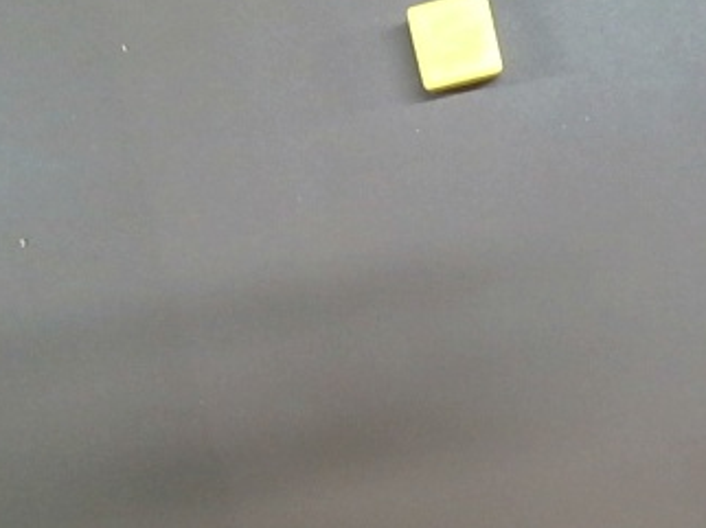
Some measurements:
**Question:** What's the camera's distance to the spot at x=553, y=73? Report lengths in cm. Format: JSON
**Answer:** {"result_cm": 57}

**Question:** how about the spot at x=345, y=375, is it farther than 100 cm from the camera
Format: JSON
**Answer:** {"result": false}

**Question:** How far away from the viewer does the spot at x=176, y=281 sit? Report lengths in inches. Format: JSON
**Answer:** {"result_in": 25}

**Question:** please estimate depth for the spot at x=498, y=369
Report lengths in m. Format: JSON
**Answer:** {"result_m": 0.60}

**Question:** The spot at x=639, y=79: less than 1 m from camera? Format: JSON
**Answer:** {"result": true}

